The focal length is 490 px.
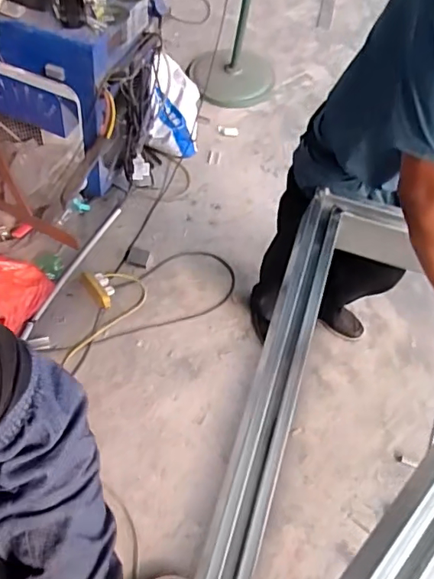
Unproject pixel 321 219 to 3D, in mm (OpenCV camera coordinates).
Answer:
(196, -137, 1059)

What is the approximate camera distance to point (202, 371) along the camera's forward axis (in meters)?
1.612

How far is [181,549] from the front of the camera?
128.9 cm

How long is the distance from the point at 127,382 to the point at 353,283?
73.0 cm

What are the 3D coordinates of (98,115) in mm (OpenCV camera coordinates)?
(-381, -544, 1524)

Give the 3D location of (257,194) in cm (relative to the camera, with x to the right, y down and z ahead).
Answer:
(14.2, -39.0, 214.6)

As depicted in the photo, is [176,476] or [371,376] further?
[371,376]

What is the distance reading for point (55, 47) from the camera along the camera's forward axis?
1.371m

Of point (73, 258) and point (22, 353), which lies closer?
point (22, 353)

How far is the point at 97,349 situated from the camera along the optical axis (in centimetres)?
161.9

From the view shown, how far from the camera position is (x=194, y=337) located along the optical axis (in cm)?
166.3

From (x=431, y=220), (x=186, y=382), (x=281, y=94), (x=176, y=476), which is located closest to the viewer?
(x=431, y=220)

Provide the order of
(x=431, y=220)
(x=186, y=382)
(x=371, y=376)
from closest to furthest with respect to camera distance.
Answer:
(x=431, y=220)
(x=186, y=382)
(x=371, y=376)

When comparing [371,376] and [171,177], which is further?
[171,177]

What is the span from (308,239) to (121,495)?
0.885m

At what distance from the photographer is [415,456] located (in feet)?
5.268

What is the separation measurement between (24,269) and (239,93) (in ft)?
4.287

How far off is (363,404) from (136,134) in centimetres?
120.7

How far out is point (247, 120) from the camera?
233.1 cm

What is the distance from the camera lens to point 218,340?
1681 mm

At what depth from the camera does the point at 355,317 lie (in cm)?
176.9

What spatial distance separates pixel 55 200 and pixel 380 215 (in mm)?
1159

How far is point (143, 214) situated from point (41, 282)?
1.638 ft
